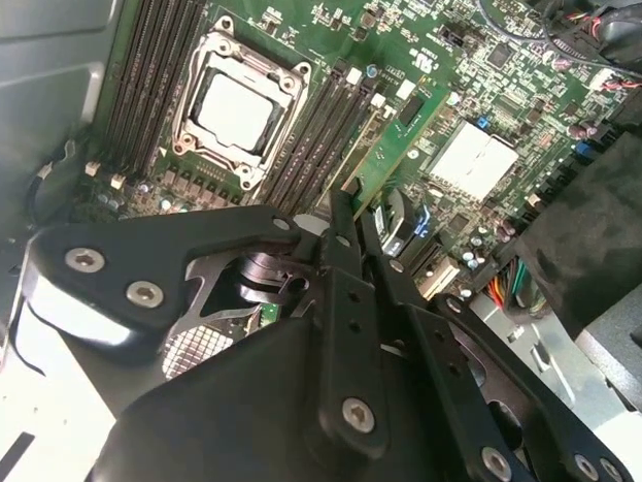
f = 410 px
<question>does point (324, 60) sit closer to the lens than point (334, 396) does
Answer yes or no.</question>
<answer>no</answer>
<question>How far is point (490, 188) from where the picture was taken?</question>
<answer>approximately 11.2 in</answer>
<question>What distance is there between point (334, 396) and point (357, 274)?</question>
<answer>approximately 2.0 in</answer>
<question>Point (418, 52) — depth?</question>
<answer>approximately 10.1 in</answer>
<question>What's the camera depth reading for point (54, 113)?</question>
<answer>approximately 9.9 in</answer>
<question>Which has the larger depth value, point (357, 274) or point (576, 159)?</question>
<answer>point (576, 159)</answer>
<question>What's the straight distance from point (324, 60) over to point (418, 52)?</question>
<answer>approximately 2.4 in</answer>
